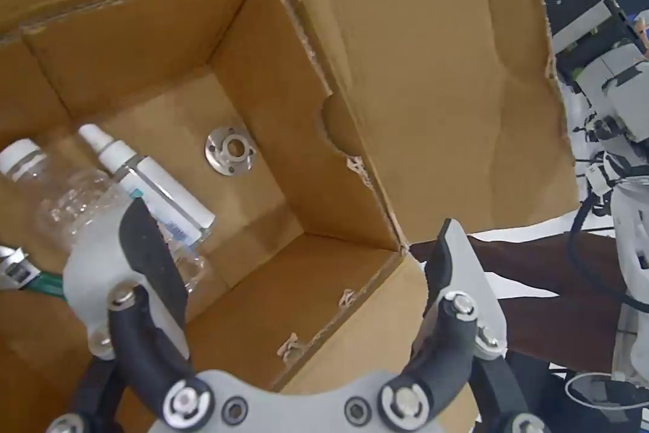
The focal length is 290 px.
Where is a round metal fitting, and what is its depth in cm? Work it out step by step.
Pixel: (230, 149)
Opposite edges: (206, 158), (253, 142)
Size in the image = sqrt((253 - 206)^2 + (158 - 142)^2) = 50 px
Real size ≈ 5.5 cm
Depth = focal length * real size / size in the image = 290 * 5.5 / 50 = 31.9 cm
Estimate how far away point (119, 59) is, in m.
0.21
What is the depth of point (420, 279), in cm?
23.7
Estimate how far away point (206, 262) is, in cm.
30.5
